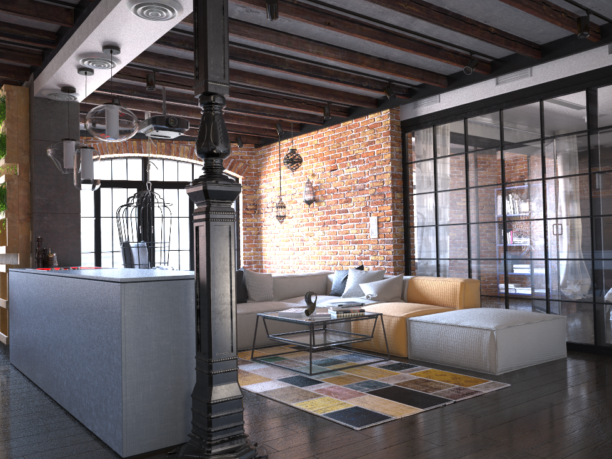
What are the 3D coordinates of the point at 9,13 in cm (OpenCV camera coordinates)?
(-202, -147, 380)

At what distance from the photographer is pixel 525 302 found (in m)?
5.31

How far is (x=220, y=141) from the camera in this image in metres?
2.54

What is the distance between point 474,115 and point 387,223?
1.55 m

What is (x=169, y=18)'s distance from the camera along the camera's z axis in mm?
3433

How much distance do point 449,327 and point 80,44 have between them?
3446mm

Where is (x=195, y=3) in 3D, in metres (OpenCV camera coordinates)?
(-0.52, -1.07, 2.63)

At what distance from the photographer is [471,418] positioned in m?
3.07

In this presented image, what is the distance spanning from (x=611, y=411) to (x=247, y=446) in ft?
6.88

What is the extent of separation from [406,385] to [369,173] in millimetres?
3443

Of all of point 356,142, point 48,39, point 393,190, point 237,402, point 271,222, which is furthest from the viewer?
point 271,222

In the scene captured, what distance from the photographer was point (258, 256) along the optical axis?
8.77 m

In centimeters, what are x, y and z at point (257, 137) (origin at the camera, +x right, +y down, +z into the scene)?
(-75, -143, 861)

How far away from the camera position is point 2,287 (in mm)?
5422

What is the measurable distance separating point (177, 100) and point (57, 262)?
2213 mm

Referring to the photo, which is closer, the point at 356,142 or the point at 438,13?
the point at 438,13

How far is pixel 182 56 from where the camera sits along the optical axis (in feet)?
16.6

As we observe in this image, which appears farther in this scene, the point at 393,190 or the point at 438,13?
the point at 393,190

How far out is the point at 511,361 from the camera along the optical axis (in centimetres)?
416

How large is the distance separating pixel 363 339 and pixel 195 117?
3723 mm

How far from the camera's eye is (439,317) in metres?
4.61

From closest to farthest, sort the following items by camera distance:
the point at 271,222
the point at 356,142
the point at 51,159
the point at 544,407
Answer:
the point at 544,407, the point at 51,159, the point at 356,142, the point at 271,222

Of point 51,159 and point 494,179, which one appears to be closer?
point 51,159
